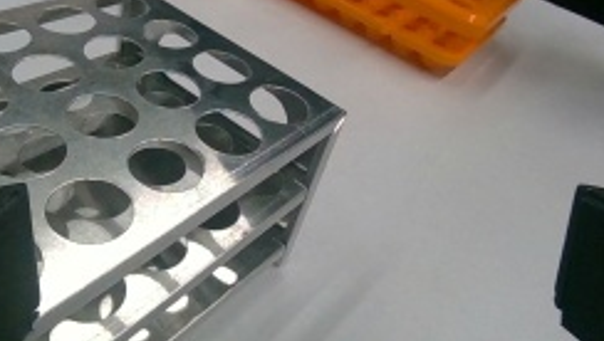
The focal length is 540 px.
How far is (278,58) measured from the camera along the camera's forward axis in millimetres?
334

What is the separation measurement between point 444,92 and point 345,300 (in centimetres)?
19.4

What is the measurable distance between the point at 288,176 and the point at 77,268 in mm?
94

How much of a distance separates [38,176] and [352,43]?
0.29m

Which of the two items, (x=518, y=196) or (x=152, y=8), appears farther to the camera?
(x=518, y=196)

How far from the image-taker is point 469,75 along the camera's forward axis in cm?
38.6

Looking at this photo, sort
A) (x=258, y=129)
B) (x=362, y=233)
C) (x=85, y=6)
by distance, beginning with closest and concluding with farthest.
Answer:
(x=258, y=129)
(x=85, y=6)
(x=362, y=233)

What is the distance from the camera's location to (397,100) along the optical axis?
0.34 metres

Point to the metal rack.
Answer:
[35,186]

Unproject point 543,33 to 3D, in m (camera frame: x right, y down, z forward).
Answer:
(0.208, -0.119, 0.486)

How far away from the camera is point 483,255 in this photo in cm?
25.3

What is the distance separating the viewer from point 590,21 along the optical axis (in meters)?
0.54

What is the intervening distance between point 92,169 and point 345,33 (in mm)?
291

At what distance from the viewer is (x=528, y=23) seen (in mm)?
494

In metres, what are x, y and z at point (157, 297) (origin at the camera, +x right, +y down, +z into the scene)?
(-0.037, 0.033, 0.135)

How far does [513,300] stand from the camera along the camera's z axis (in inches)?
9.36

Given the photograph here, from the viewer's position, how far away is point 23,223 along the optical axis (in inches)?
2.99

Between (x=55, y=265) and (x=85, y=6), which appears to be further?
(x=85, y=6)
